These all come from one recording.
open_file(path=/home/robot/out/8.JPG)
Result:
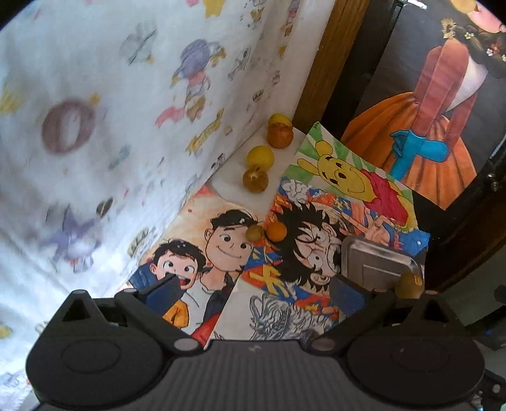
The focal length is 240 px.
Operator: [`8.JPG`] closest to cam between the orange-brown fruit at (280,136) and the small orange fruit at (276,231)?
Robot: the small orange fruit
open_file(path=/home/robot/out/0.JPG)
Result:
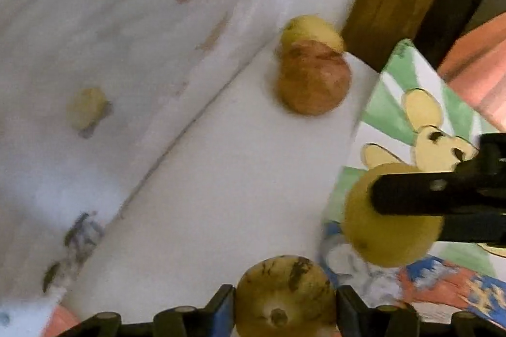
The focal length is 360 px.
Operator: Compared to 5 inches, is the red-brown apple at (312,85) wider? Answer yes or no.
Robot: no
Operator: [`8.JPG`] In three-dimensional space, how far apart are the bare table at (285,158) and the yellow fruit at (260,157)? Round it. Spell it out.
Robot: four inches
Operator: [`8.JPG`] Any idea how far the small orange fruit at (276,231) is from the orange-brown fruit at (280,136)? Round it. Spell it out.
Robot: eleven inches
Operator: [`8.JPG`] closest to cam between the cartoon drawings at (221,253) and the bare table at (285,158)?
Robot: the cartoon drawings
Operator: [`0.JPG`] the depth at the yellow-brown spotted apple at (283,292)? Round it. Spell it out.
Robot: five inches
